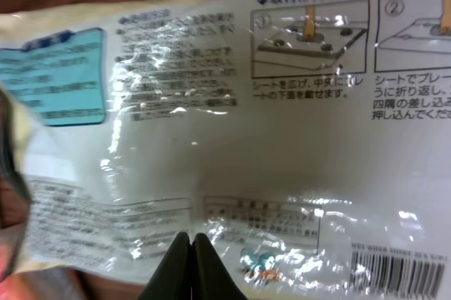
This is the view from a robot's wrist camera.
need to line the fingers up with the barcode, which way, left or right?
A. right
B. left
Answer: A
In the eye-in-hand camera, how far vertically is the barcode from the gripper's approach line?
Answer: Down by 0.7 centimeters
